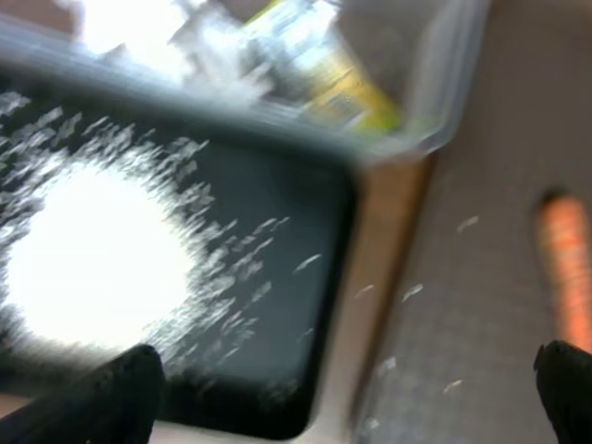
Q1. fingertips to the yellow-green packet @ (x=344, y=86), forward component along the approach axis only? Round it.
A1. ~9 inches

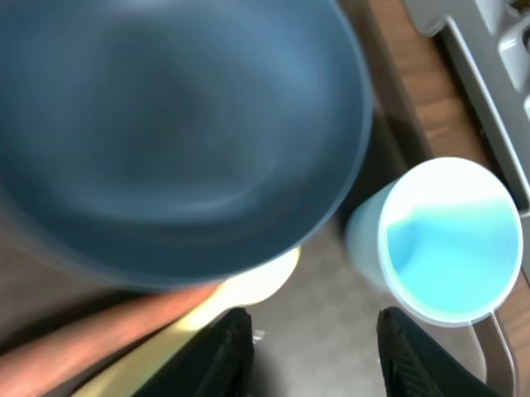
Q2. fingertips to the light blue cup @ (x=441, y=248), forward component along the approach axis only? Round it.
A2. ~4 inches

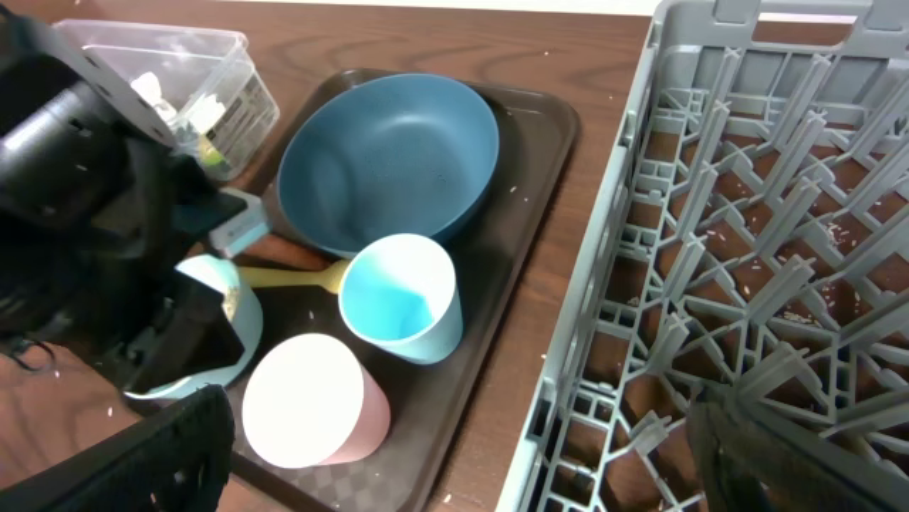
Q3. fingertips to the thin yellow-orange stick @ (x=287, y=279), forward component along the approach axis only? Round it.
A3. ~11 inches

